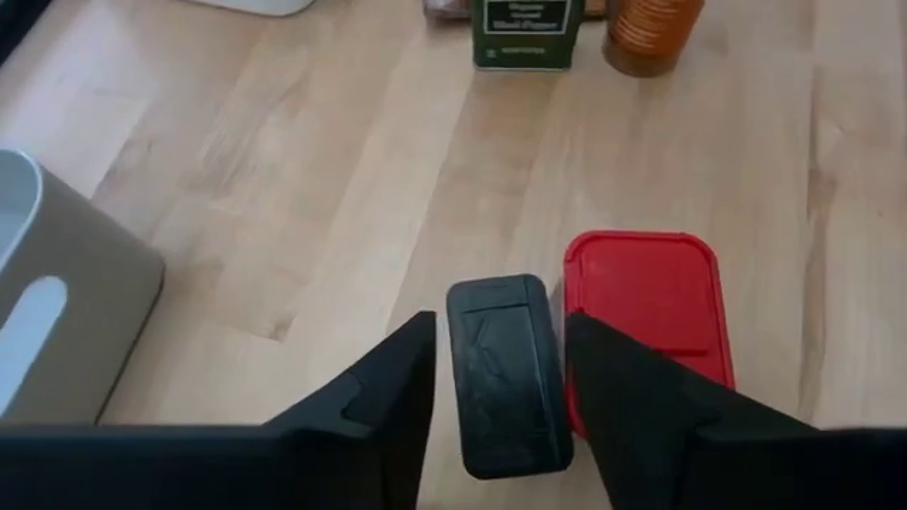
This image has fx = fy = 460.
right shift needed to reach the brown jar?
Yes
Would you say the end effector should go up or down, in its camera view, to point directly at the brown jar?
up
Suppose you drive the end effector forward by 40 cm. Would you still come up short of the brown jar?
No
